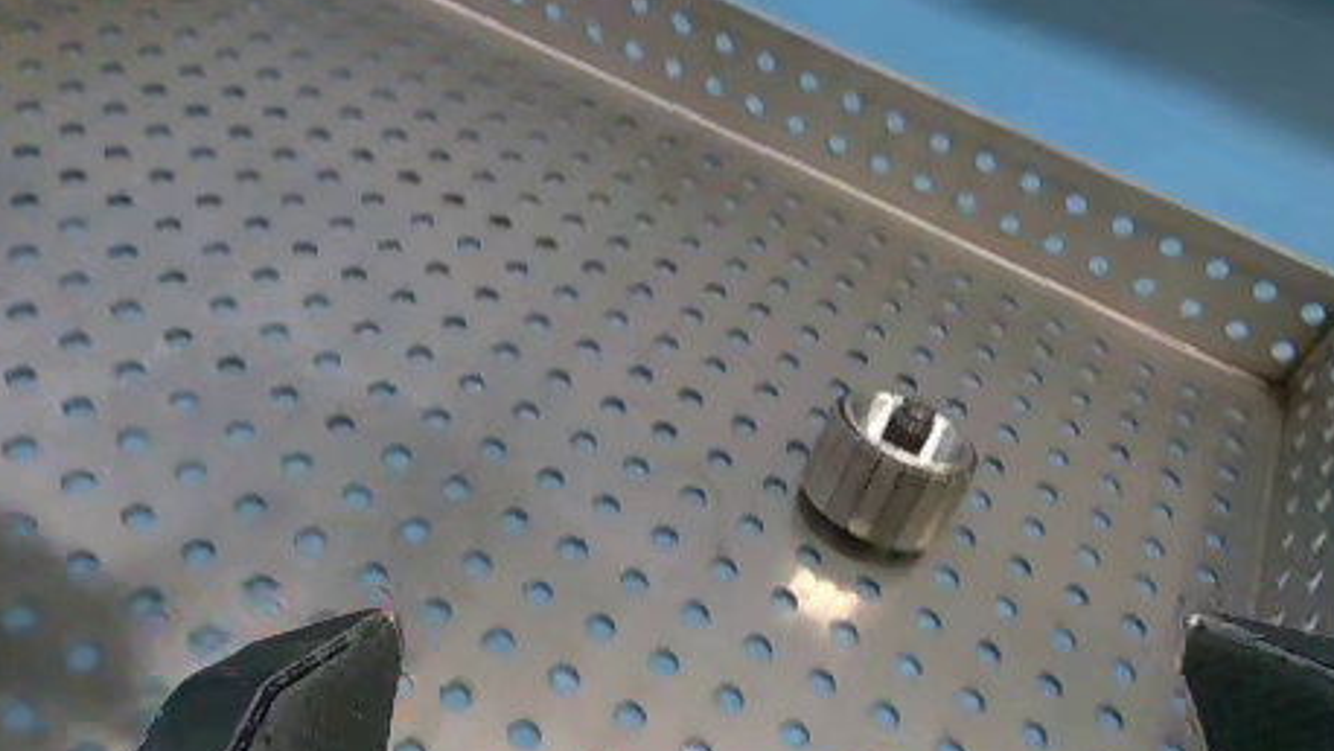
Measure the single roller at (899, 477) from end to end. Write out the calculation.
Real span ≈ 3.4 cm
Edge pixels: (823, 433), (956, 510)
Span in pixels = √((956 - 823)² + (510 - 433)²) = 154 px
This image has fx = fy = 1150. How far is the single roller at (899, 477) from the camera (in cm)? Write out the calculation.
Depth = focal length × real span / span in pixels = 1150 × 3.4 / 154 = 25.4 cm
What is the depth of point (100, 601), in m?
0.212
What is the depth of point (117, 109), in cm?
30.7
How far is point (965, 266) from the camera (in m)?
0.351
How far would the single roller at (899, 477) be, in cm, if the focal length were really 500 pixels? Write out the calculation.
Depth = focal length × real span / span in pixels = 500 × 3.4 / 154 = 11.0 cm
